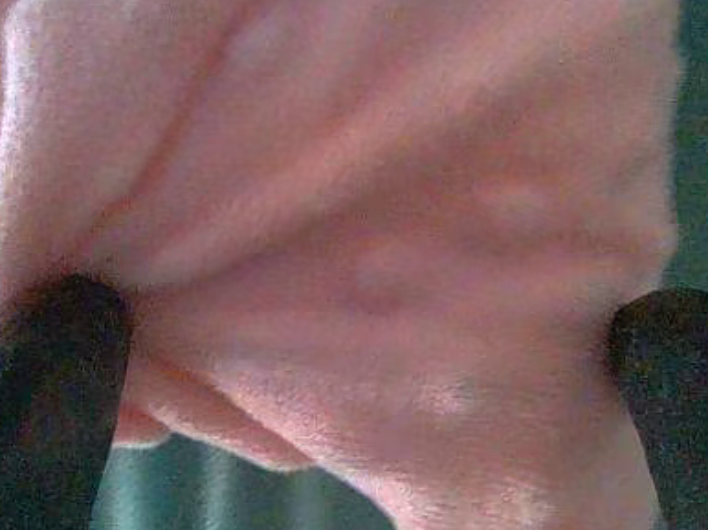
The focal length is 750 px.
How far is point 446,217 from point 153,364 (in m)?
0.044

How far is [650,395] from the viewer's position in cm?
9.1

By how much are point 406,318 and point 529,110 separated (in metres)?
0.031

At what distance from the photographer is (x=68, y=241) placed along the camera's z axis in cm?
8.7

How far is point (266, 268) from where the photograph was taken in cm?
9.7

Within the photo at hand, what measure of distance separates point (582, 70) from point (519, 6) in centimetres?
1.2

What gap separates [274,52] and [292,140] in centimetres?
1.1

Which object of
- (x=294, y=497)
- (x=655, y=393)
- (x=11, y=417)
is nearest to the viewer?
(x=11, y=417)

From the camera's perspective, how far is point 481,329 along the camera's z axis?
9.9 centimetres

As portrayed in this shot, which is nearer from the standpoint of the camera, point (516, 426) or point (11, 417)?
point (11, 417)

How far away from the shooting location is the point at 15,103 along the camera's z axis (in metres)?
0.079

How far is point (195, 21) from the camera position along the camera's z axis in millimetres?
81

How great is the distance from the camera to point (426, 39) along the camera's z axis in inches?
3.52

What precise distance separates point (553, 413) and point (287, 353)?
0.036 metres

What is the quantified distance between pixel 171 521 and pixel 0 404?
9.6 cm

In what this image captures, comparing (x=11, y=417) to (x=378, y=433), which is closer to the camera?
(x=11, y=417)

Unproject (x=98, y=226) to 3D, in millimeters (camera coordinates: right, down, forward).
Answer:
(-31, -5, 88)

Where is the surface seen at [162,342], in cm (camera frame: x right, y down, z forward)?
(-2.6, 1.0, 9.7)

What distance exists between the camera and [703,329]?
8.4 centimetres

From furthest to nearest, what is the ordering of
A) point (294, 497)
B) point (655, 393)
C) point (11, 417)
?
point (294, 497), point (655, 393), point (11, 417)

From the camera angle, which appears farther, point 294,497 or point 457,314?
point 294,497

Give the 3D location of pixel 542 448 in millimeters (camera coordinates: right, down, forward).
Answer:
(25, 24, 98)

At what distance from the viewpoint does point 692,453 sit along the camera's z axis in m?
0.084
